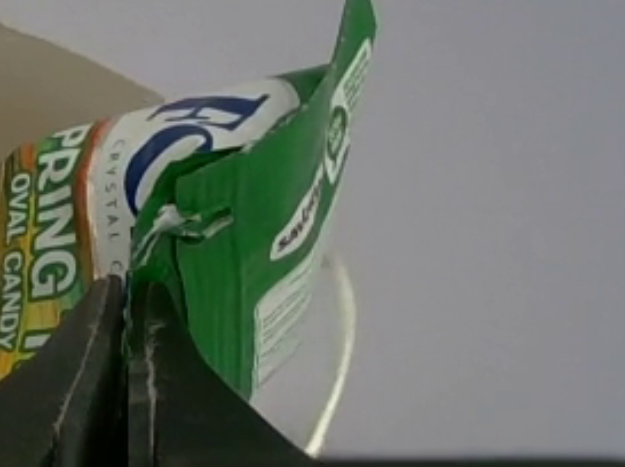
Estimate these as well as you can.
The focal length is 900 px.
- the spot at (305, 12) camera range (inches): 16.5
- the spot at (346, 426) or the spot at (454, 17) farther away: spot at (346, 426)
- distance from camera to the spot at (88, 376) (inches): 3.9
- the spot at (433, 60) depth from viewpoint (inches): 16.0
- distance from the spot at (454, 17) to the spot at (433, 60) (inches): 0.9
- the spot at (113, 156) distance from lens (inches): 6.1
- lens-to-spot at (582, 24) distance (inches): 14.6
